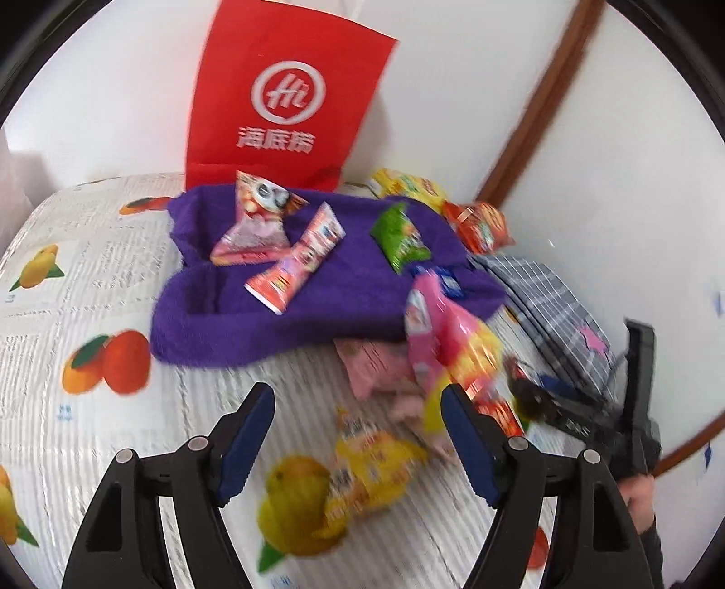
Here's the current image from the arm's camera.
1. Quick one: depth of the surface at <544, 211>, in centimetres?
approximately 55.3 centimetres
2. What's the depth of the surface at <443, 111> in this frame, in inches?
approximately 17.2 inches
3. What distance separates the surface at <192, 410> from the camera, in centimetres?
approximately 14.3 centimetres
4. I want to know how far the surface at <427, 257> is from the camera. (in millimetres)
approximately 351 millimetres
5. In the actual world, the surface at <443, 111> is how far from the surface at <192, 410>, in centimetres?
approximately 62.2 centimetres
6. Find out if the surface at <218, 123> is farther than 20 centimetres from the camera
yes
